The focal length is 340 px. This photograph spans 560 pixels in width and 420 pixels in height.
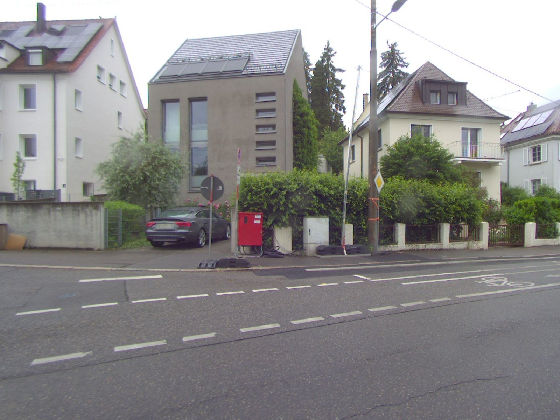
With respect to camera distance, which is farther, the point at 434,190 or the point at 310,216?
the point at 434,190

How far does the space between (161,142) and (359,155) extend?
1723 centimetres

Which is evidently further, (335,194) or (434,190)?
(434,190)

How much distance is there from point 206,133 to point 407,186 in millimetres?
11094

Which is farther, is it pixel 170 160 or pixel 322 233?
pixel 170 160

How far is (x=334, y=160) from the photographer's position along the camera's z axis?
3962 centimetres

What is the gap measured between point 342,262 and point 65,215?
917 cm

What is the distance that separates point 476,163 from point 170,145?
67.6 feet

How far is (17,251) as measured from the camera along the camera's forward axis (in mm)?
10529

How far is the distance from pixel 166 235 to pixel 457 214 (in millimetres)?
11985

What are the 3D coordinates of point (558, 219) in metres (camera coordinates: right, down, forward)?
(14.60, 0.50, 17.16)

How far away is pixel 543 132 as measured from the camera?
29.5 metres

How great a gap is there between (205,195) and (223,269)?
6.28ft

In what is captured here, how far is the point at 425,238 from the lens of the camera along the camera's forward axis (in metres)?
13.7

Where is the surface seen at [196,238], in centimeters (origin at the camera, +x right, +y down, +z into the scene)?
(-290, 95, 1226)

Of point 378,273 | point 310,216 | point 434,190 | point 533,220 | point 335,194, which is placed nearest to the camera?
point 378,273

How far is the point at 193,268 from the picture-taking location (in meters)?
8.24

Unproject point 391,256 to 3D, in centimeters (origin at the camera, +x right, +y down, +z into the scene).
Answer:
(349, 141, 1060)

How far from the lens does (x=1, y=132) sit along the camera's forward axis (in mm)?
22934

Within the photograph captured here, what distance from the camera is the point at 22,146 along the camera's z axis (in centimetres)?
2317

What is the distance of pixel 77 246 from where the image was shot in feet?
38.3

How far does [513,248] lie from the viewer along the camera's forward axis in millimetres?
14283

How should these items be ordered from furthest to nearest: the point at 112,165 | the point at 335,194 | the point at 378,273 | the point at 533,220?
the point at 533,220 > the point at 112,165 > the point at 335,194 > the point at 378,273
